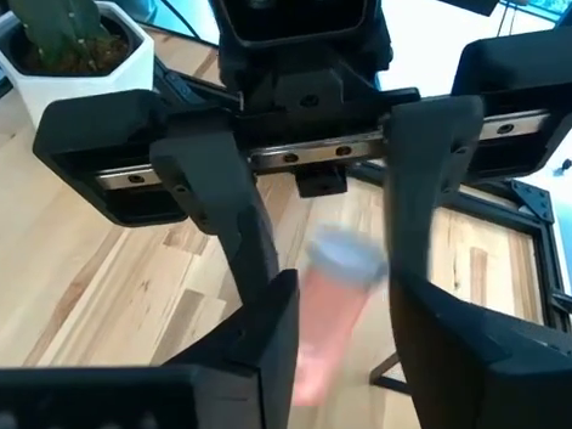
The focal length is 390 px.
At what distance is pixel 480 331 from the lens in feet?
0.217

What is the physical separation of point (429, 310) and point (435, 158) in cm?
7.9

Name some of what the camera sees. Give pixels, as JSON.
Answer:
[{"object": "pink bottle", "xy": [323, 315]}]

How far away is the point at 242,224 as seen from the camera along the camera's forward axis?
151 mm

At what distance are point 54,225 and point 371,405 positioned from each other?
373 mm

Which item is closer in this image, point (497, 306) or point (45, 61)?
point (45, 61)

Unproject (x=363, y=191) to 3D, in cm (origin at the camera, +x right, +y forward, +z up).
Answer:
(10.6, 52.8, 3.1)

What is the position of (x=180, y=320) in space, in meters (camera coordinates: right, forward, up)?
(-0.102, 0.392, -0.104)

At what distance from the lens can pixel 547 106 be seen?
140mm

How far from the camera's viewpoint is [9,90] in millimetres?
528

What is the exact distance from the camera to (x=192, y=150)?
140 millimetres

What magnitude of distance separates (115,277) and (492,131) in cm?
37.4

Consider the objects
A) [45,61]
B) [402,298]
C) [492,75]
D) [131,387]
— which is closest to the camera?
[131,387]

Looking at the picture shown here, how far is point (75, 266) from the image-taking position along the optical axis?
0.406 metres

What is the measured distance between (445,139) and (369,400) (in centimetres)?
31.6

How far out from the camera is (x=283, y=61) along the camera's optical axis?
138mm

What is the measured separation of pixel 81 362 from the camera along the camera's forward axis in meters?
0.357

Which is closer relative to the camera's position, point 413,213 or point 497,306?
point 413,213
